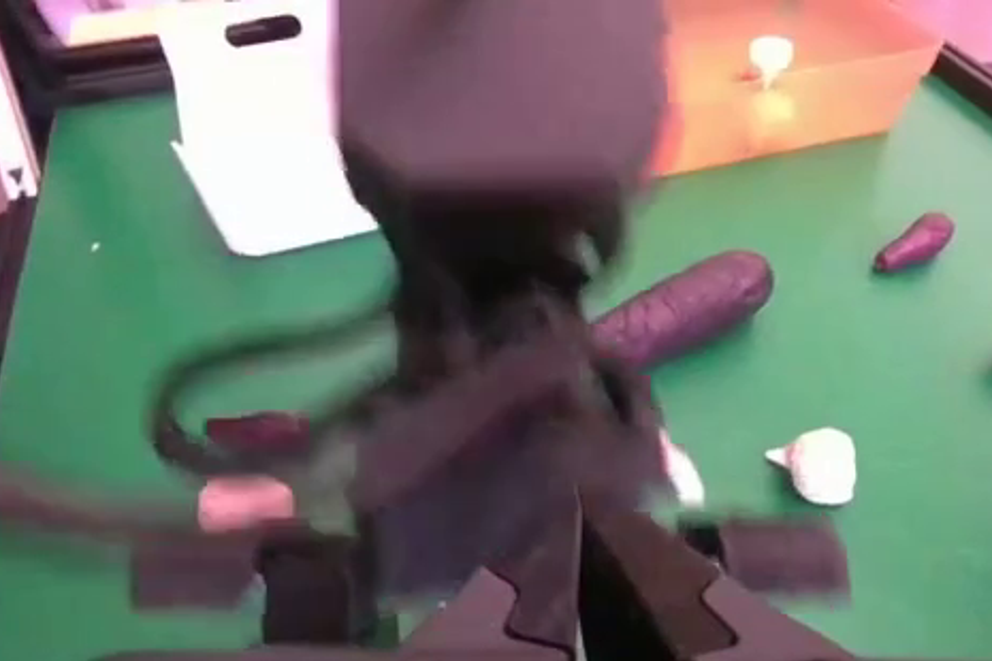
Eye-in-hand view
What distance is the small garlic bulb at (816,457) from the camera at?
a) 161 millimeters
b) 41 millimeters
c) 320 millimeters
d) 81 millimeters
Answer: c) 320 millimeters
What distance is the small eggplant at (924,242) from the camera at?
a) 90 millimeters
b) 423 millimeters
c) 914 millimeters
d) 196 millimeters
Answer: b) 423 millimeters
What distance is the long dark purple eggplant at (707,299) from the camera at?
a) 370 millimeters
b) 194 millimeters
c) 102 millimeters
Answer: a) 370 millimeters
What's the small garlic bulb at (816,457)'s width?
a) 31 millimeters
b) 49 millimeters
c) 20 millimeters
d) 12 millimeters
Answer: a) 31 millimeters
